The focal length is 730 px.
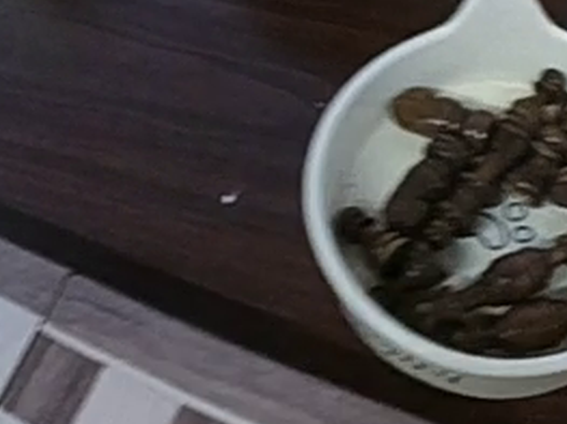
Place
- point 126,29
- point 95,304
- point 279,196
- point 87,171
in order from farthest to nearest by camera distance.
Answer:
point 126,29 > point 87,171 > point 279,196 > point 95,304

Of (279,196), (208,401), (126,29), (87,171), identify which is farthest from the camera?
(126,29)

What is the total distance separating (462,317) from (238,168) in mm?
110

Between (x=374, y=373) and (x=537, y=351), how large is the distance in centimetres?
5.5

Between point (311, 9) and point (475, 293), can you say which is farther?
point (311, 9)

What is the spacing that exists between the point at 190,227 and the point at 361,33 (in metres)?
0.111

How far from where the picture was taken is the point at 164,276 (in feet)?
0.888

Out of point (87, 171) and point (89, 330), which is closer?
point (89, 330)

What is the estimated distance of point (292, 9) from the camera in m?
0.320

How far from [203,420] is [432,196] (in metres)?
0.103

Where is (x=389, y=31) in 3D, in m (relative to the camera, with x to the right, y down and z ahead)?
(0.046, -0.077, 0.304)

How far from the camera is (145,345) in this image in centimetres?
23.2

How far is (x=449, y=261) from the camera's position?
0.777 ft

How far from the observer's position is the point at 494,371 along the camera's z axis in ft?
0.647

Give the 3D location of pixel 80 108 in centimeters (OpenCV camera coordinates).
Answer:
(-9.0, -4.6, 31.6)

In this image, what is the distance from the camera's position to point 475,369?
0.199 m

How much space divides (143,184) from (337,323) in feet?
0.323

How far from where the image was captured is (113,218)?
0.286 m

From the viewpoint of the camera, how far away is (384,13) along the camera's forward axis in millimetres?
309

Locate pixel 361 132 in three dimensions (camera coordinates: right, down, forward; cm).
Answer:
(2.8, -2.8, 25.8)

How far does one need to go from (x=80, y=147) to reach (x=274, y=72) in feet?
0.293

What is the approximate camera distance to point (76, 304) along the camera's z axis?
0.796 ft

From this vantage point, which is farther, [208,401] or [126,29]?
[126,29]
